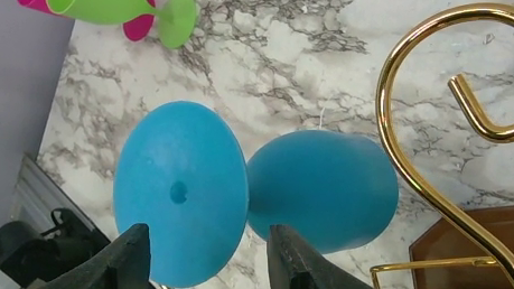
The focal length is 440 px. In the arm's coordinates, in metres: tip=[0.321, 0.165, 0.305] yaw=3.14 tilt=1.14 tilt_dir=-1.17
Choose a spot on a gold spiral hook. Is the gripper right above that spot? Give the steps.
Gold spiral hook: at (507, 15)
Where the gripper would land: (237, 230)
Gap right in the image ≈ 0.088 m
Gap up in the image ≈ 0.054 m
Image right, in the arm's axes = (cos(yaw), sin(yaw)) = (cos(3.14), sin(3.14)) = (-1.000, 0.002)
Image up, in the arm's axes = (-sin(yaw), cos(yaw)) = (-0.002, -1.000)
Move = gap right × image right + gap up × image up = 0.088 × (-1.000, 0.002) + 0.054 × (-0.002, -1.000) = (-0.088, -0.054) m
Target = tip + move = (0.321, 0.165) + (-0.088, -0.054) = (0.233, 0.111) m
Length of the move = √((-0.088)² + (-0.054)²) = 0.103 m
Lined up (within 0.02 m)? 0.103 ≥ 0.02, so no
